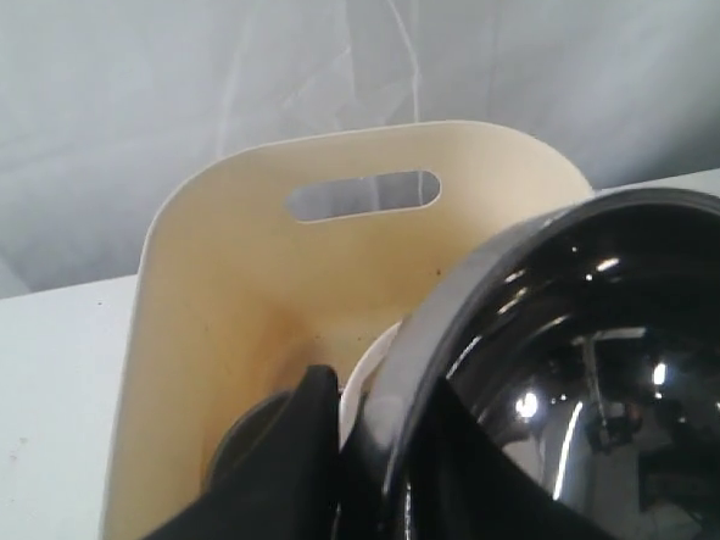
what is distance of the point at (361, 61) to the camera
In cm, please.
~37.4 cm.
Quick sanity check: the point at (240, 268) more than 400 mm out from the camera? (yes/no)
No.
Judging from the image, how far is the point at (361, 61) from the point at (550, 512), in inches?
~13.5 in.
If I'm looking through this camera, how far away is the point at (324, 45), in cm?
~36.1 cm.
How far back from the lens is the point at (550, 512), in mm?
~71 mm.
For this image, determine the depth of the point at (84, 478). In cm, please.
~33.1 cm.
